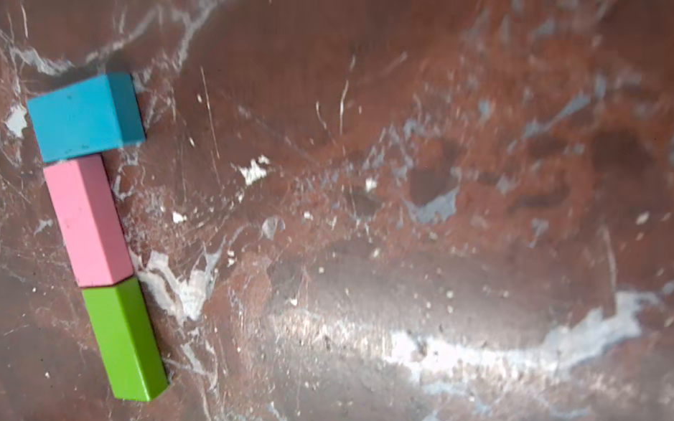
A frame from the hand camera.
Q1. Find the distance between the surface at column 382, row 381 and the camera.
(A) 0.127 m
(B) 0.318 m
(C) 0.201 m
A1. C

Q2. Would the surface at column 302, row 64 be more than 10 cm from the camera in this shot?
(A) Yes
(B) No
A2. A

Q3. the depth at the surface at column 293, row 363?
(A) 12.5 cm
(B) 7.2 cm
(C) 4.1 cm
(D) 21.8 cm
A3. D

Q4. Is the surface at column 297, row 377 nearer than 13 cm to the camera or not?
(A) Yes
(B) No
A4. B

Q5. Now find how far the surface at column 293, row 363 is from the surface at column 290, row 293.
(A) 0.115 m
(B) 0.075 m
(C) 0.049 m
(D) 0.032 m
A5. D

